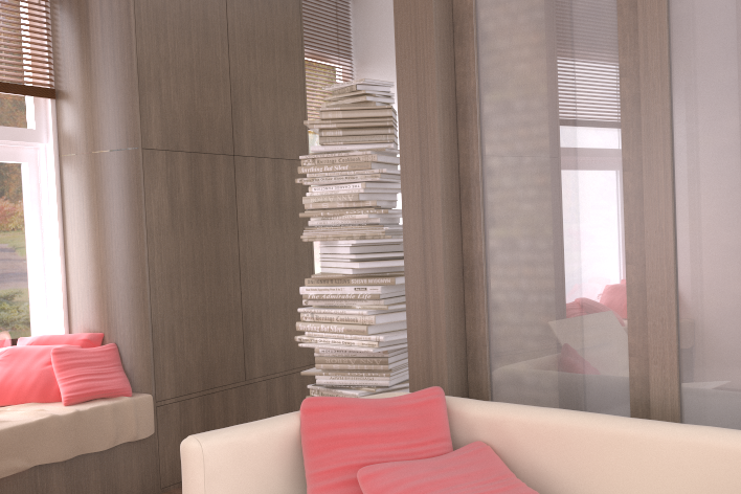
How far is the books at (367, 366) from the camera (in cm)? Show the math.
Edges: (315, 366), (406, 363)
Real span ~ 45.8 cm
Apparent span = sqrt((406 - 315)**2 + (366 - 363)**2) = 91 px
Focal length ~ 930 px
Depth = focal length * real span / apparent span = 930 * 45.8 / 91 = 468.1 cm
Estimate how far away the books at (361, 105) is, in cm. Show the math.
Edges: (321, 108), (390, 103)
Real span ~ 34.9 cm
Apparent span = sqrt((390 - 321)**2 + (108 - 103)**2) = 69 px
Depth = focal length * real span / apparent span = 930 * 34.9 / 69 = 470.4 cm
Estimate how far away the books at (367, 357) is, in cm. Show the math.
Edges: (314, 363), (406, 358)
Real span ~ 46.1 cm
Apparent span = sqrt((406 - 314)**2 + (363 - 358)**2) = 92 px
Depth = focal length * real span / apparent span = 930 * 46.1 / 92 = 466.0 cm
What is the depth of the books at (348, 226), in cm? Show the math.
Edges: (308, 227), (401, 226)
Real span ~ 47.0 cm
Apparent span = sqrt((401 - 308)**2 + (227 - 226)**2) = 93 px
Depth = focal length * real span / apparent span = 930 * 47.0 / 93 = 470.0 cm
